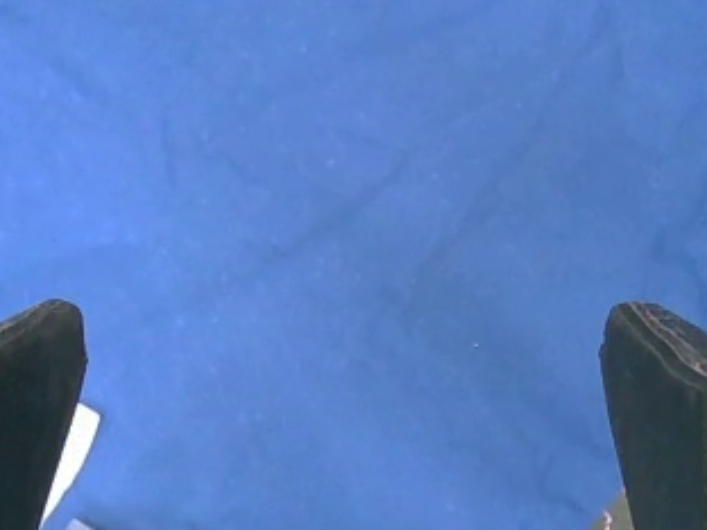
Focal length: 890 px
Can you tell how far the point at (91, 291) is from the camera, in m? 0.361 m
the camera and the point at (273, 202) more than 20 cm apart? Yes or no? yes
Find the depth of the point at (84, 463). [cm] 35.7 cm
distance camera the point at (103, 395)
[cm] 35.8 cm
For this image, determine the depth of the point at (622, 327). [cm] 13.8 cm
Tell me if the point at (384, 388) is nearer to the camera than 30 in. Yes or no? yes
